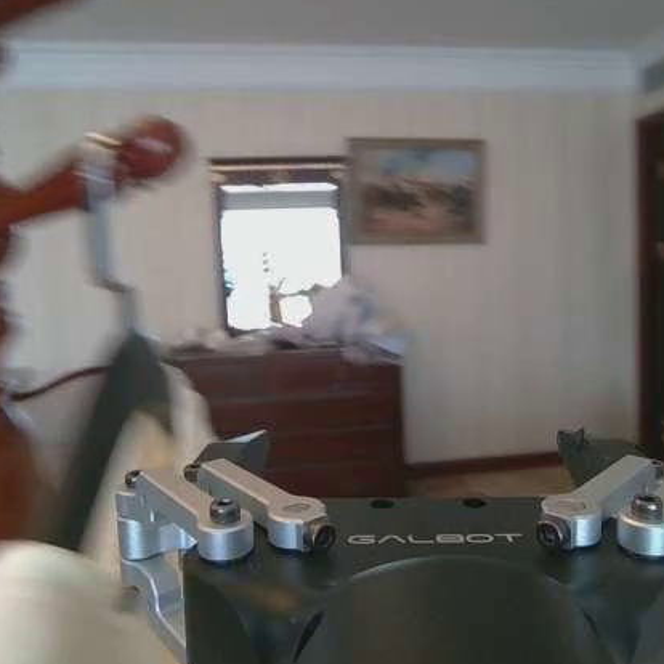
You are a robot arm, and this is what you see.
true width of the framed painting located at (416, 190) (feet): 2.6
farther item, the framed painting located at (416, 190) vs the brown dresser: framed painting
